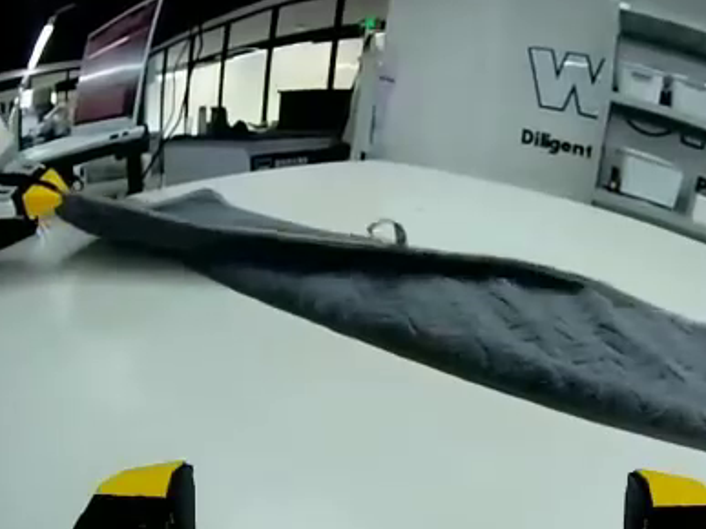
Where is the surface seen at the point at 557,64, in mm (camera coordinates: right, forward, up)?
(1345, 2141, 1427)

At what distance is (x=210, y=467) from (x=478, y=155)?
2.816 meters

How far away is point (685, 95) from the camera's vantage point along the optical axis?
1361mm

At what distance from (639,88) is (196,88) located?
5.557m

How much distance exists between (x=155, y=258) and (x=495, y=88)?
2685 millimetres

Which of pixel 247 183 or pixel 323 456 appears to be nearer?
pixel 323 456

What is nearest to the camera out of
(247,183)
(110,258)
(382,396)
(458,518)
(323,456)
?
(458,518)

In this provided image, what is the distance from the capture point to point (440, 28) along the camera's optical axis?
2.441m

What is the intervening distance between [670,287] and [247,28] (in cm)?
532.9

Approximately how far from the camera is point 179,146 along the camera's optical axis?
270.1 centimetres

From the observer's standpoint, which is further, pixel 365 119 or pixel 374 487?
pixel 365 119

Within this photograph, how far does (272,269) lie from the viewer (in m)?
0.322

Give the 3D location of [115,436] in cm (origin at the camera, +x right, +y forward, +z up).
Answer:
(-11.9, 14.9, -7.9)

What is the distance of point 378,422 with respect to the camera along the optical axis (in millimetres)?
176

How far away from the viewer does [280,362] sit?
0.220 metres

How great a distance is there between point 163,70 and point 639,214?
6.698m

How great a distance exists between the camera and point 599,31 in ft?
6.194

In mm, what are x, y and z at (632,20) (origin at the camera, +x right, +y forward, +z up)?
(1507, 1444, 1467)

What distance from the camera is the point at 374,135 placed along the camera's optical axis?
2859 mm

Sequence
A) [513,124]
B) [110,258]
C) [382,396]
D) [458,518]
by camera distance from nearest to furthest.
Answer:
1. [458,518]
2. [382,396]
3. [110,258]
4. [513,124]

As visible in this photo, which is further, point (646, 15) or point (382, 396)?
point (646, 15)

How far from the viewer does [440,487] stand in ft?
0.453

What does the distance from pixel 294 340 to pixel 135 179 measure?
68.7cm
